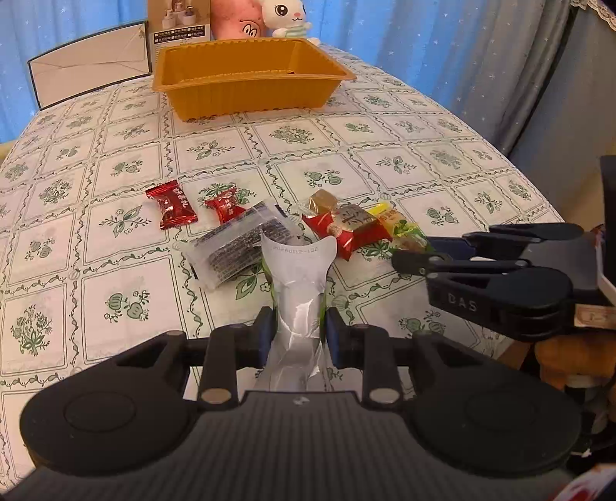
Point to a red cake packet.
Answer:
(346, 227)

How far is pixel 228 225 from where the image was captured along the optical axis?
21.1 centimetres

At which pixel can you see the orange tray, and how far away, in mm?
(250, 77), 304 mm

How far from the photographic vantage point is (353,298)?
21.0 cm

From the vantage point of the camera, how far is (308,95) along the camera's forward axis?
0.370 meters

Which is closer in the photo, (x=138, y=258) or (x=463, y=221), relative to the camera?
(x=138, y=258)

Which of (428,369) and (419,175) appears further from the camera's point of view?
(419,175)

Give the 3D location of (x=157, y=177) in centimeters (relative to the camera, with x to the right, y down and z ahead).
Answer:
(-15.0, -6.9, 27.0)

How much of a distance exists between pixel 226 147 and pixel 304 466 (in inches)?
12.73

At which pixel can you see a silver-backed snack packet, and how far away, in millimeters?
(295,286), 150 millimeters

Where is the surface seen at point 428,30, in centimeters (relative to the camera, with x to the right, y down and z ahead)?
(44.0, -73.7, 71.9)

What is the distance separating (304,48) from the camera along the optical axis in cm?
44.1

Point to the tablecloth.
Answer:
(385, 142)

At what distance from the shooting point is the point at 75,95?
0.400 metres

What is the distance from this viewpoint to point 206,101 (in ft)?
1.053

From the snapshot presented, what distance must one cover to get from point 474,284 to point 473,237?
73 mm

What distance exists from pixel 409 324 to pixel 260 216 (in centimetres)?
14.1

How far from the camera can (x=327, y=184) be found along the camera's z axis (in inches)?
11.34

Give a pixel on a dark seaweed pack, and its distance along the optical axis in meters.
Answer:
(238, 247), 0.202 meters

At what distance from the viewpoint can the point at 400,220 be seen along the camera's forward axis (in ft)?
0.818

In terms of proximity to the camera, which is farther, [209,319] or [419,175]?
[419,175]

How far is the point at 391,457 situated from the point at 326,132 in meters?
0.364
